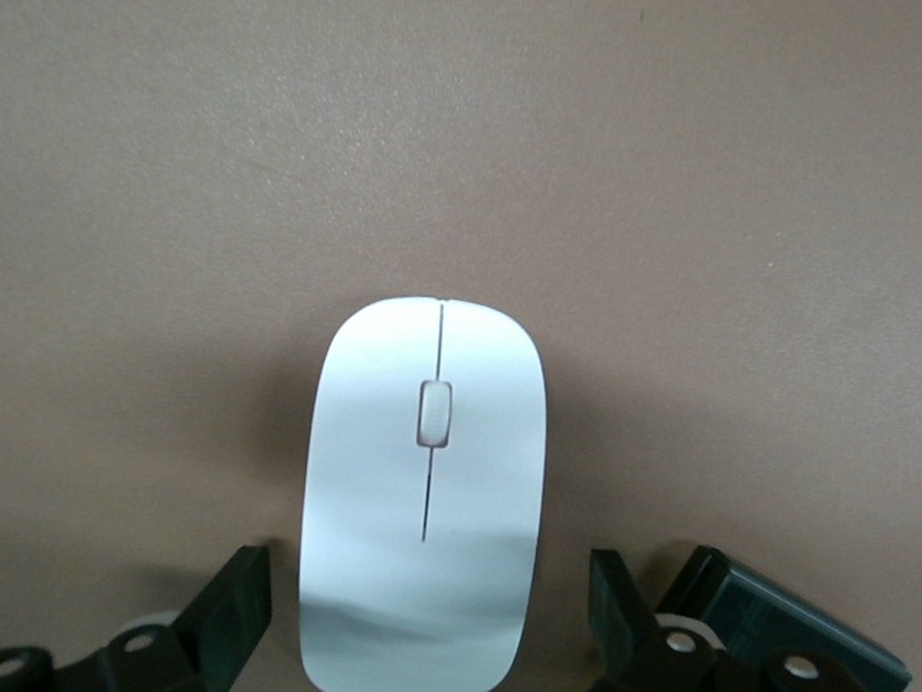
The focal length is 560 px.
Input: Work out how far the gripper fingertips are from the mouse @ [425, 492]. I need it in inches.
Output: 1.3 in
